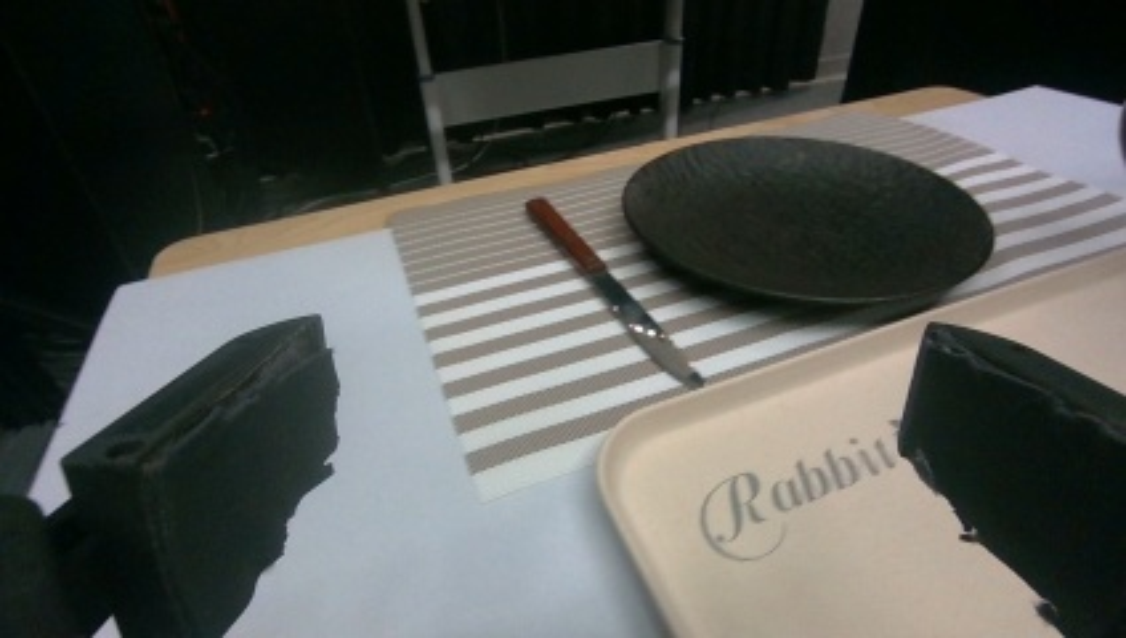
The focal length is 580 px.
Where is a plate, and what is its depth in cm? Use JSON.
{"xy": [808, 219], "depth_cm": 36.0}
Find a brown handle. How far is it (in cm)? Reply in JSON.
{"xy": [540, 211], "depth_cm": 38.5}
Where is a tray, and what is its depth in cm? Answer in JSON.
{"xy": [829, 562], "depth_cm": 19.0}
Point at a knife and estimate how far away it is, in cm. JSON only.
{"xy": [643, 328], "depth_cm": 29.1}
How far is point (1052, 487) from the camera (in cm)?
6.5
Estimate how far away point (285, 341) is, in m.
0.079
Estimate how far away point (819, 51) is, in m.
2.458
